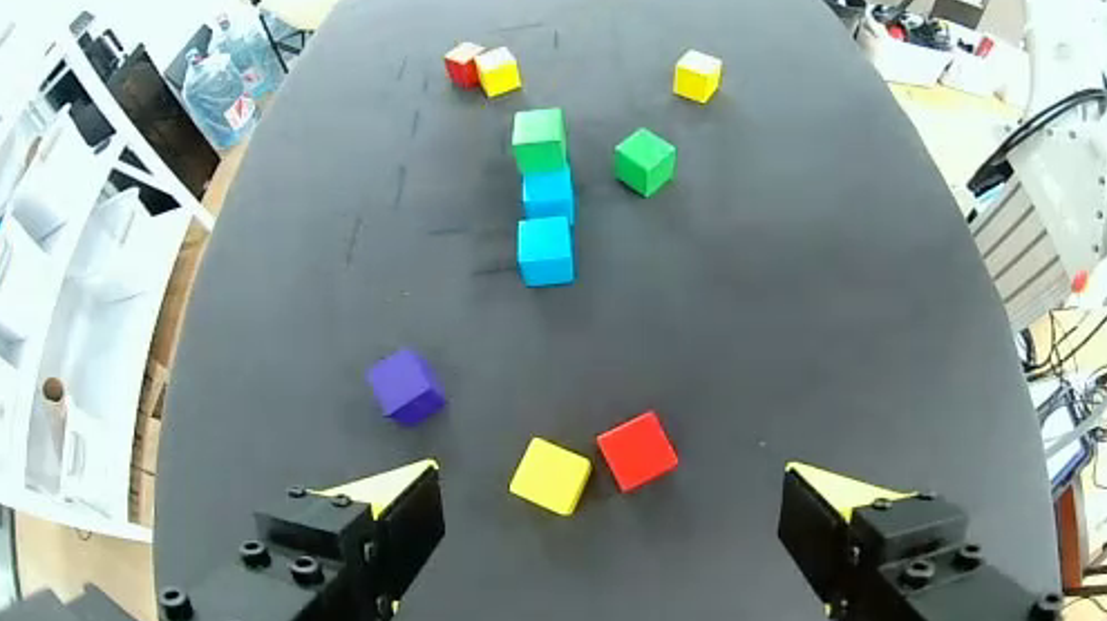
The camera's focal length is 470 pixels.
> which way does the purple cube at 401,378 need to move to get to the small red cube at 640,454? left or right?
Right
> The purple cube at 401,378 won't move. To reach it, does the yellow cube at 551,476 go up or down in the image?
Up
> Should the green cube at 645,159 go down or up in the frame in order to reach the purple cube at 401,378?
Down
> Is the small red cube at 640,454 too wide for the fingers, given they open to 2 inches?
Nope
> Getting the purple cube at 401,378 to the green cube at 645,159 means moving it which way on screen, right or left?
Right
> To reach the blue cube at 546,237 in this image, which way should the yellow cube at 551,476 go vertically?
Up
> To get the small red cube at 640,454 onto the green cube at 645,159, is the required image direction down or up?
Up
